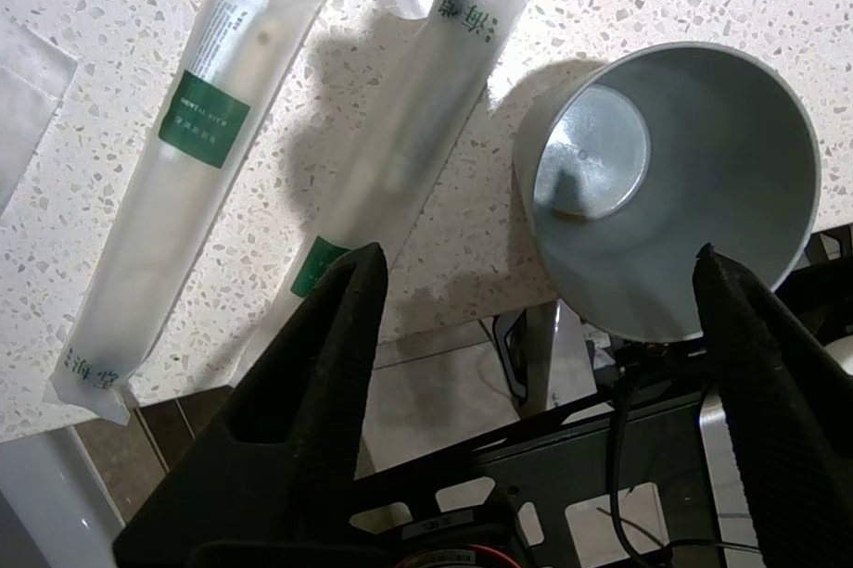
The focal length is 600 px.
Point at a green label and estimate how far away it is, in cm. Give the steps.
Position in the image: (206, 112)
Edge pixels: (170, 104), (235, 136)
Apparent size = sqrt((235 - 170)^2 + (136 - 104)^2) = 72 px
Actual size: about 2.7 cm
Distance from the camera = focal length * actual size / apparent size = 600 * 2.7 / 72 = 22.5 cm
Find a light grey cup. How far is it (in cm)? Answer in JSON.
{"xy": [667, 147], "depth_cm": 24.0}
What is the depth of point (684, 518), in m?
0.347
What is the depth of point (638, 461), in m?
0.335
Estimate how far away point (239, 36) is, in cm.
22.5
